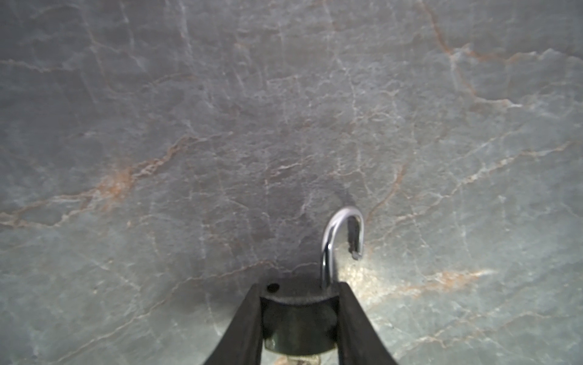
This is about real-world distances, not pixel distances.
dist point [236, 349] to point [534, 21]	6.8 in
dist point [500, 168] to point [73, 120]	7.5 in
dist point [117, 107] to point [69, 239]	2.3 in
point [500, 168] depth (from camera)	3.9 in
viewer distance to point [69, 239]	3.5 in
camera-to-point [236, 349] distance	2.4 in
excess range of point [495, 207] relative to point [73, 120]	0.8 in
